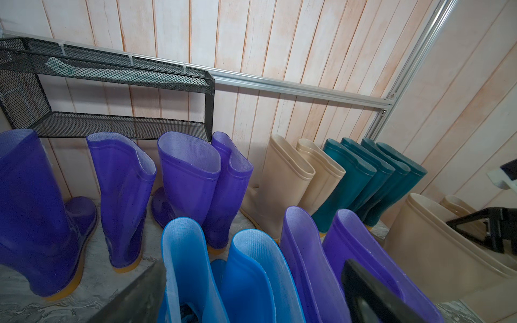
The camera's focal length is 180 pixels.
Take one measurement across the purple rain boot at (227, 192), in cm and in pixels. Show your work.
Actual size ≈ 26.8 cm
Edge pixels: (221, 252), (233, 143)
Size in the image = √((233 − 221)² + (252 − 143)²) = 110 px
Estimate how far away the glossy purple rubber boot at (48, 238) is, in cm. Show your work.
Actual size ≈ 23.6 cm
Edge pixels: (48, 161), (48, 299)
Size in the image = 299 − 161 = 138 px
Depth = focal length × actual size / size in the image = 180 × 23.6 / 138 = 30.8 cm
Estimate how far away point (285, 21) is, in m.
0.481
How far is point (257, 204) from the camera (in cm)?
54.2
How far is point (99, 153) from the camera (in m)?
0.336
